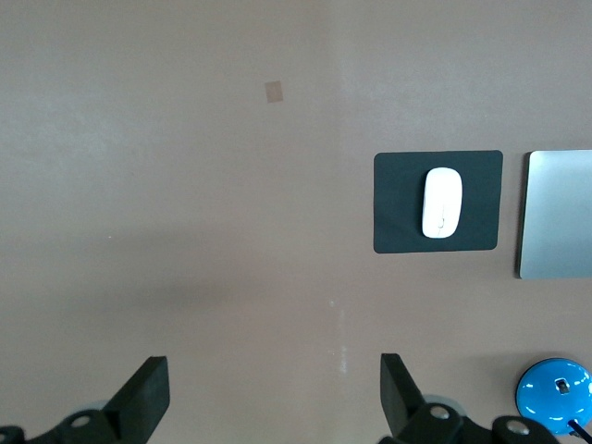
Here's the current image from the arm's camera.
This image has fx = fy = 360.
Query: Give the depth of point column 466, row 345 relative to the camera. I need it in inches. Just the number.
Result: 24.4
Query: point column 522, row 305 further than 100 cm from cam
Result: no
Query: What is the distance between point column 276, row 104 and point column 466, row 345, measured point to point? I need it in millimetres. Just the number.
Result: 518
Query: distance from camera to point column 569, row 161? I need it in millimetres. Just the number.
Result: 564
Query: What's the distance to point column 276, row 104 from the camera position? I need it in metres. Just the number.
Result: 0.545
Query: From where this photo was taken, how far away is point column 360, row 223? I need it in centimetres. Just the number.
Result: 58.0
